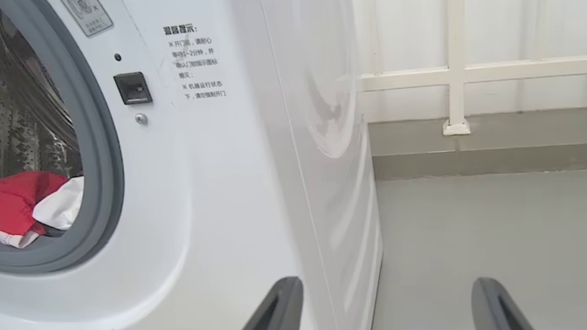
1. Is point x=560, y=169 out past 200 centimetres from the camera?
no
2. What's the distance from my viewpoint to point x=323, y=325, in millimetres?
Estimated at 406 millimetres.
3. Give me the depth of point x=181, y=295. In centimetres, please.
Around 40.8 centimetres.
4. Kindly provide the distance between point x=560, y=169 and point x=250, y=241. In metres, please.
The distance is about 0.905 metres.
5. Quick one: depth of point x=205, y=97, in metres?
Maybe 0.309 metres.
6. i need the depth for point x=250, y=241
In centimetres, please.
Around 35.7 centimetres.
